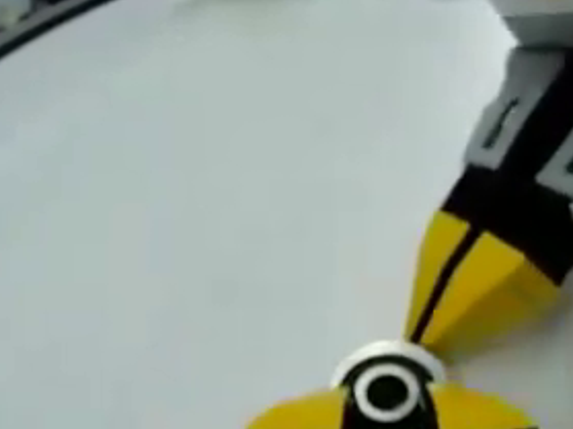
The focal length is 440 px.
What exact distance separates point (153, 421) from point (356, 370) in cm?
8.1

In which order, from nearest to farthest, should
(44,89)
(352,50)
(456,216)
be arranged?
(456,216) → (352,50) → (44,89)

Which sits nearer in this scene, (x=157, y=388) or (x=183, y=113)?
(x=157, y=388)

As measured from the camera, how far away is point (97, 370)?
0.558ft

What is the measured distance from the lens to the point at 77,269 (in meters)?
0.222

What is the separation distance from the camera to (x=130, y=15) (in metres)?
0.750

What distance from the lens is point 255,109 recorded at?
321 mm

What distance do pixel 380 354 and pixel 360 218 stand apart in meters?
0.088

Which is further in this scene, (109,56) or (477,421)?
(109,56)

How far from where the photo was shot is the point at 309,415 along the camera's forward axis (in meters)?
0.097

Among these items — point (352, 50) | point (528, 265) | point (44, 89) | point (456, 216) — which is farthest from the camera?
point (44, 89)

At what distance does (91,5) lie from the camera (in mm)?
2183

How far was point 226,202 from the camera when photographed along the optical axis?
24.2 centimetres

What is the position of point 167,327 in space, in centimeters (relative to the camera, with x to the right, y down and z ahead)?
(-5.3, 4.9, 18.3)

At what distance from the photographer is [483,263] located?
12.4 cm

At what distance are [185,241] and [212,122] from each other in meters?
0.126

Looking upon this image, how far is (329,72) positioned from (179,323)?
25.0cm

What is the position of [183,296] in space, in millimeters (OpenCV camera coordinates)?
(-48, 37, 194)

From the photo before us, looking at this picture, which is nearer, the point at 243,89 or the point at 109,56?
the point at 243,89

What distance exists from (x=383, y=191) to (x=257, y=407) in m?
0.127

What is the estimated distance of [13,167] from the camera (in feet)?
1.115

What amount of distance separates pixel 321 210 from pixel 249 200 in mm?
42

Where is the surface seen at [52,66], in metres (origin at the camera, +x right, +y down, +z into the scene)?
(-0.375, -0.216, 0.584)
